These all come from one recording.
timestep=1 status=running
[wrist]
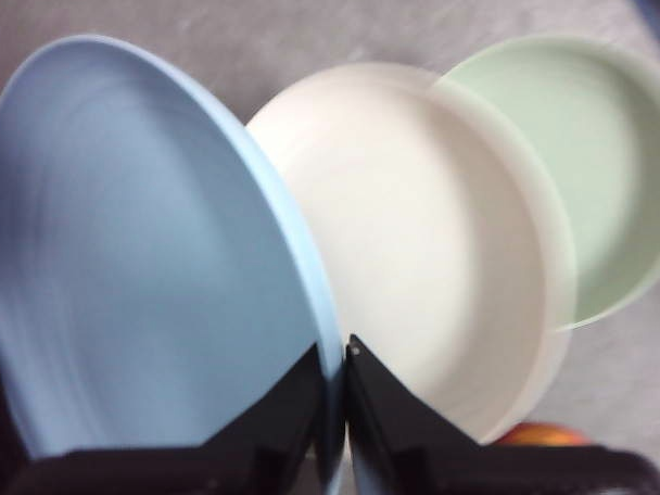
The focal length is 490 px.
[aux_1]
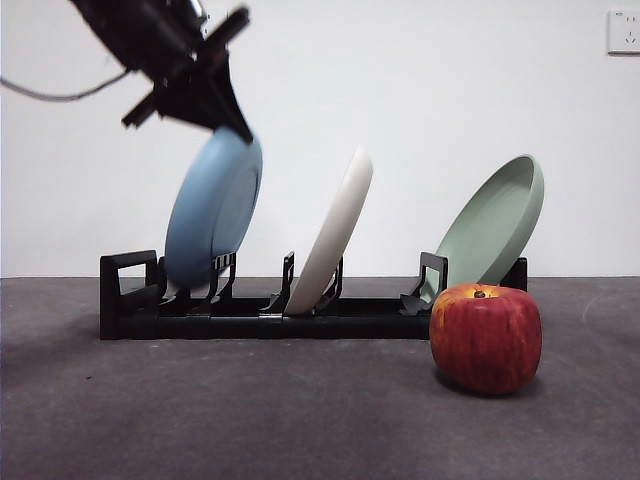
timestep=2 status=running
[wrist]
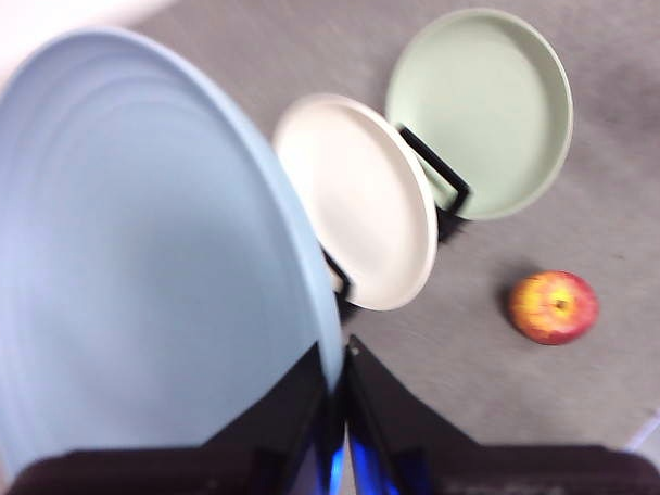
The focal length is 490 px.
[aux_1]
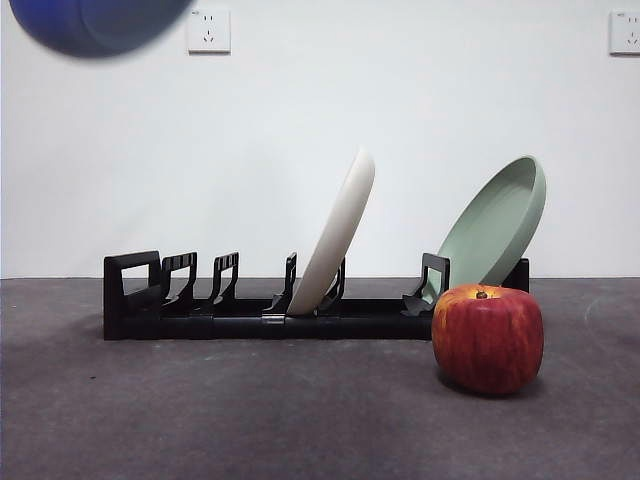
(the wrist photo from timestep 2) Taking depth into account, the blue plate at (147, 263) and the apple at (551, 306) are 39.7 cm apart.
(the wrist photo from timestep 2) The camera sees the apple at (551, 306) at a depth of 46.1 cm.
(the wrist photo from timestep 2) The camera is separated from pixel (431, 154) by 50.8 cm.
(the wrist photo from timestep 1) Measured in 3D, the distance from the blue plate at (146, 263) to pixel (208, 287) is 3.3 cm.
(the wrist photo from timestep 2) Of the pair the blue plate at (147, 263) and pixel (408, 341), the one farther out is pixel (408, 341).
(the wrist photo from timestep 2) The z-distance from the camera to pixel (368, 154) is 43.7 cm.
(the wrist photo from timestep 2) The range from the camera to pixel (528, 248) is 54.7 cm.
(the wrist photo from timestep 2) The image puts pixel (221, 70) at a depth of 66.7 cm.
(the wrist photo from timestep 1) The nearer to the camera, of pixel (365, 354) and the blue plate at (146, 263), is pixel (365, 354).
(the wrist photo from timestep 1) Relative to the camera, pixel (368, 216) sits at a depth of 26.4 cm.
